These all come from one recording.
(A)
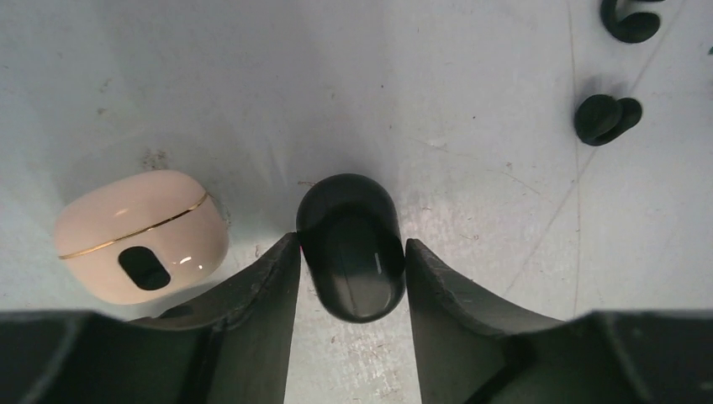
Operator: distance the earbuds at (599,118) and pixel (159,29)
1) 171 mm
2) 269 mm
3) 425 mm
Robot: 1
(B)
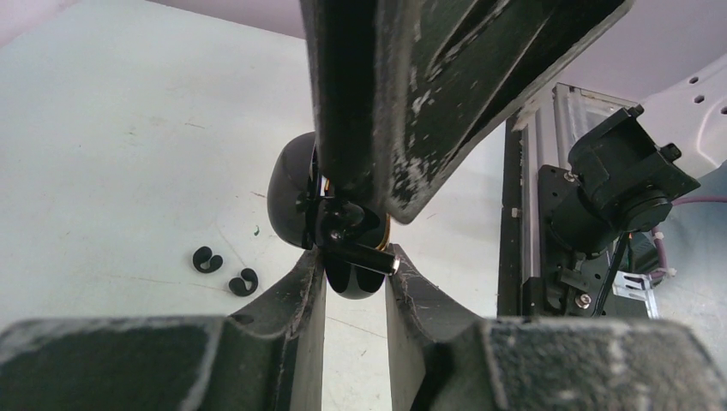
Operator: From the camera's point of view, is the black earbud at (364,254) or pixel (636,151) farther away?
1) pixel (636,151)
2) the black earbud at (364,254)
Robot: 1
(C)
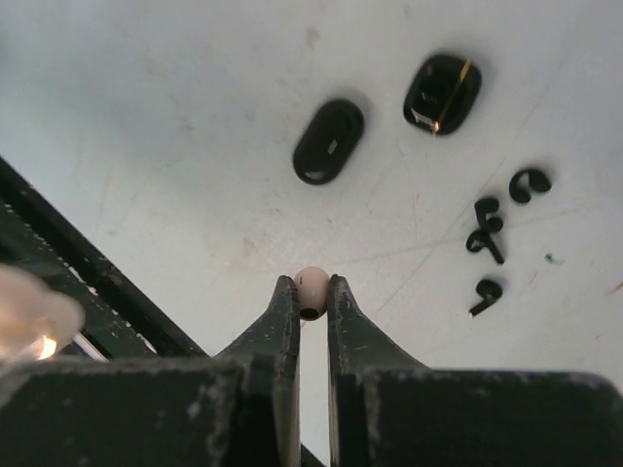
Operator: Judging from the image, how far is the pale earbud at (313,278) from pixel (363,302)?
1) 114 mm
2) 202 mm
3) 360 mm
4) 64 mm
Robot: 2
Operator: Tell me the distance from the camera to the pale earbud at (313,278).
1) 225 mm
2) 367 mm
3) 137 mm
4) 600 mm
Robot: 3
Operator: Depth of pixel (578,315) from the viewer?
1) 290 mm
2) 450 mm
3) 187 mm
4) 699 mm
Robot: 1
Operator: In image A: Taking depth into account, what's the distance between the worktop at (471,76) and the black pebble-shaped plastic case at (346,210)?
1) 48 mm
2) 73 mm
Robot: 2
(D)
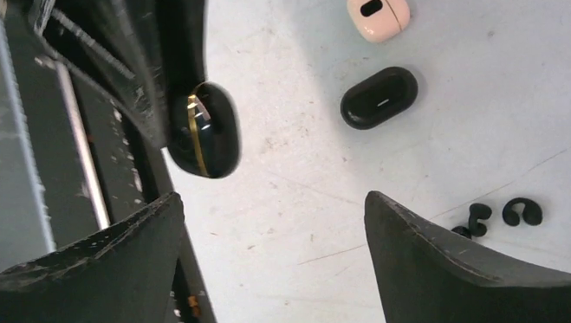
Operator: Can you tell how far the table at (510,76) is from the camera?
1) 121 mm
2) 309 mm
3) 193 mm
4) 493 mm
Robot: 2
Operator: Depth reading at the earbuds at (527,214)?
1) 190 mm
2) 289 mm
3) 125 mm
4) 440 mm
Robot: 2
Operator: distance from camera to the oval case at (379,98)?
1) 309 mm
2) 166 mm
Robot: 1
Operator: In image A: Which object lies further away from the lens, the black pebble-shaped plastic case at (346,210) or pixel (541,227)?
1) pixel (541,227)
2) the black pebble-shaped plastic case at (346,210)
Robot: 1
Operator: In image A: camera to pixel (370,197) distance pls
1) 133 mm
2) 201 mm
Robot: 1
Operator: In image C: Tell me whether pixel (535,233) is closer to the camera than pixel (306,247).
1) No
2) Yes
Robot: 2
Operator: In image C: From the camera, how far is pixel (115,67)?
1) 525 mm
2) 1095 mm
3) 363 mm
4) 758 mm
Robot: 3
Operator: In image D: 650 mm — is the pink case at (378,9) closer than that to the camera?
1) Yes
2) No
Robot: 1
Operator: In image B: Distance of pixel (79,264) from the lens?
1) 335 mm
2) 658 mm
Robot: 1
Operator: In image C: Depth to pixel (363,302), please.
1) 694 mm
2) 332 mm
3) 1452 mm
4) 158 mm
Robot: 2
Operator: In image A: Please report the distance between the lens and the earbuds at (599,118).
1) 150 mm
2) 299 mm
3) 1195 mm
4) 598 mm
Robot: 1
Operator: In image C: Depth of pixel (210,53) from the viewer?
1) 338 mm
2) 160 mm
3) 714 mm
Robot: 1
